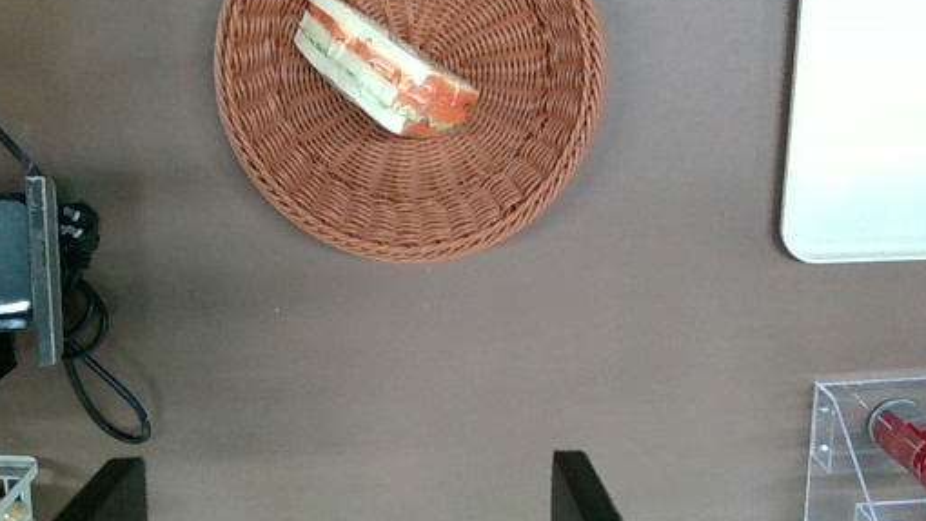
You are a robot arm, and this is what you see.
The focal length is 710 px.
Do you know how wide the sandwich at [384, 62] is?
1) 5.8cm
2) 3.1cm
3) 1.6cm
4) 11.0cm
1)
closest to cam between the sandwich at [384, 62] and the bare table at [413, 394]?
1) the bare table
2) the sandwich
2)
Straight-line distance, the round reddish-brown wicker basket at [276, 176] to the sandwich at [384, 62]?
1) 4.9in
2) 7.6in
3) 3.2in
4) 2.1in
1)
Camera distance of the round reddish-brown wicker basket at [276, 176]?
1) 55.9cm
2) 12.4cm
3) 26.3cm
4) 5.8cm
1)
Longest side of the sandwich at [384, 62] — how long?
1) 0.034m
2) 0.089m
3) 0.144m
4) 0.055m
3)
